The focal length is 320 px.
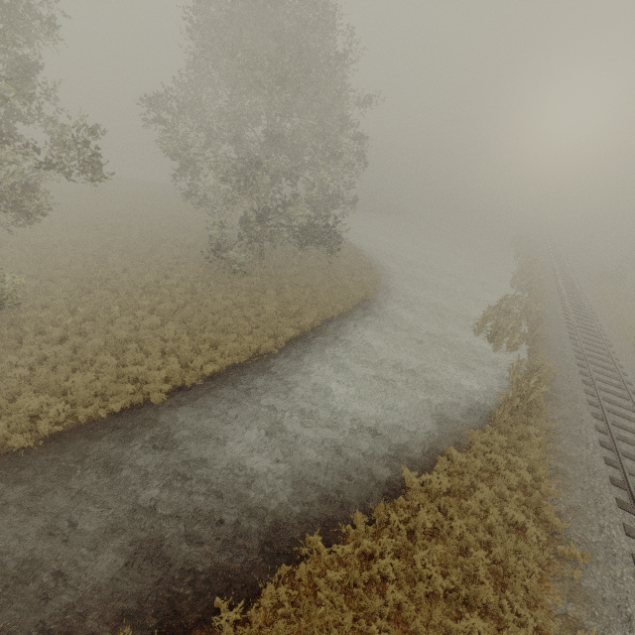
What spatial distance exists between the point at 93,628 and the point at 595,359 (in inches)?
979

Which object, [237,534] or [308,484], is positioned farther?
[308,484]

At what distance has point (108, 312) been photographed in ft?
53.3

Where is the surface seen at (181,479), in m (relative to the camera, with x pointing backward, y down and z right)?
(-9.52, 4.86, -4.09)

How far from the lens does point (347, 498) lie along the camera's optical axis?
9.77 meters

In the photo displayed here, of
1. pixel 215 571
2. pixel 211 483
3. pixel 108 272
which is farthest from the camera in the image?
pixel 108 272

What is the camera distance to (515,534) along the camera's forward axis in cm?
954

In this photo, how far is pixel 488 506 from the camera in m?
10.0

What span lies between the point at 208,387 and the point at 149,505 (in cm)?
483

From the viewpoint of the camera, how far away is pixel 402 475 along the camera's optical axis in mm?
10750

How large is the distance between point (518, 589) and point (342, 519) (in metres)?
4.55

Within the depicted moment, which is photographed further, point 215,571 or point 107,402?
point 107,402

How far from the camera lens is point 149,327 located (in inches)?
620

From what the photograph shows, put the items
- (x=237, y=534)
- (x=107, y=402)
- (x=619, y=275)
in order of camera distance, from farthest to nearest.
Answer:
(x=619, y=275), (x=107, y=402), (x=237, y=534)

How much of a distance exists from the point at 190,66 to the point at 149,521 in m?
23.3

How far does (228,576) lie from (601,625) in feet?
28.8

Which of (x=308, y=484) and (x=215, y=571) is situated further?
(x=308, y=484)

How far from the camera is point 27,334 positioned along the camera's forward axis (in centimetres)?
1366

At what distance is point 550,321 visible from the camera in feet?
77.7

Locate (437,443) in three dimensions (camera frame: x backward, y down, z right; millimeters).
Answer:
(-12281, 4855, 4625)

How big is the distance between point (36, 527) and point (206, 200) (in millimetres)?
22684
